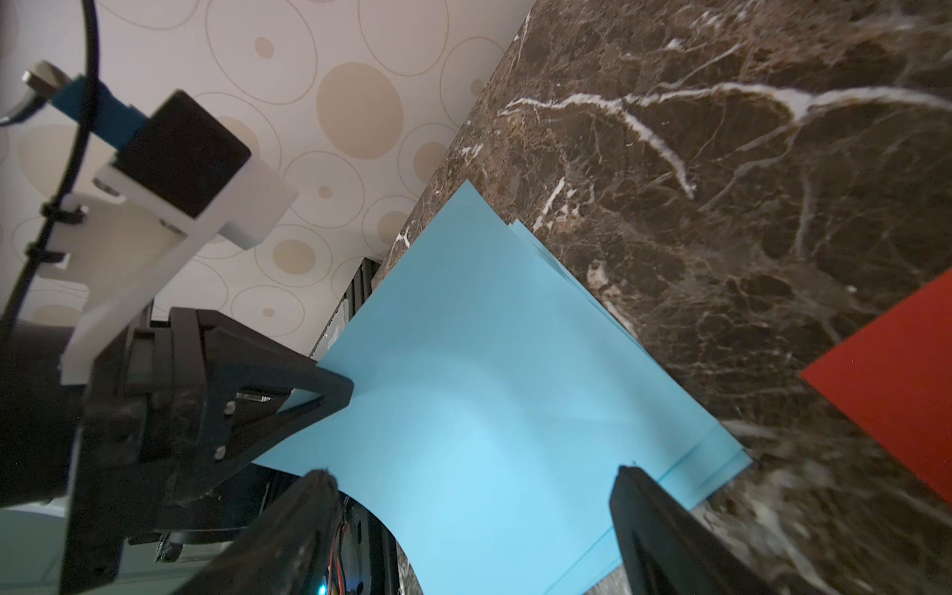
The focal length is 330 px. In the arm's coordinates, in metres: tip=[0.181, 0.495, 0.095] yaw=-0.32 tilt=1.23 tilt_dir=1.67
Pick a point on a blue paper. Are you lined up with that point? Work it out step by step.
Blue paper: pixel (510, 395)
Going straight down, the gripper lands at: (619, 500)
Error right in the picture ≈ -0.053 m
Error up in the picture ≈ 0.052 m
Picture right, in the arm's axes = (cos(yaw), sin(yaw)) = (cos(-0.32), sin(-0.32)) = (0.949, -0.315)
Picture up, in the arm's axes = (-sin(yaw), cos(yaw)) = (0.315, 0.949)
Move = error right · picture right + error up · picture up = -0.053 · (0.949, -0.315) + 0.052 · (0.315, 0.949) = (-0.034, 0.066) m
Target = tip + move = (0.181, 0.495) + (-0.034, 0.066) = (0.147, 0.561) m
Distance to move = √((-0.034)² + 0.066²) = 0.074 m
Lined up (within 0.02 m)? 0.074 ≥ 0.02, so no
